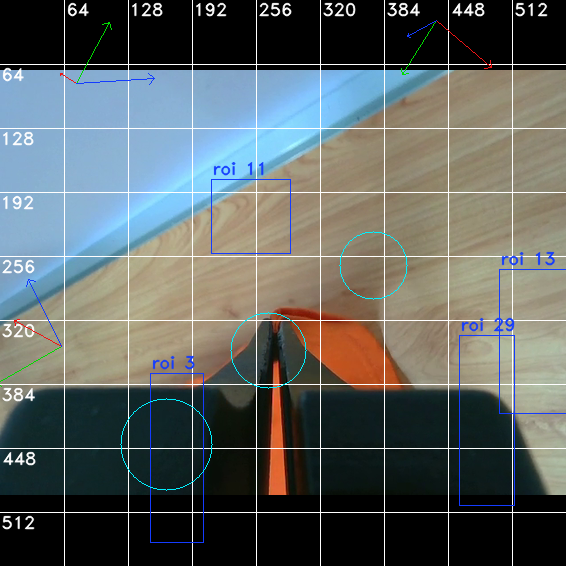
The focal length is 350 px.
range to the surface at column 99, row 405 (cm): 3.3
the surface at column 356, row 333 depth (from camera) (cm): 22.4
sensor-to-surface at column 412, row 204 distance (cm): 20.7
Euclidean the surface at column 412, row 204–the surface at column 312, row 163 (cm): 7.3
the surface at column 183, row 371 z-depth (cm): 31.2
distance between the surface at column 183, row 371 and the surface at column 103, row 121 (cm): 20.9
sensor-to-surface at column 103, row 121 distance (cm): 20.6
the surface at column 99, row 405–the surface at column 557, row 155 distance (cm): 22.2
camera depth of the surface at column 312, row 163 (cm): 23.7
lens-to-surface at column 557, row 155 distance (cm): 17.2
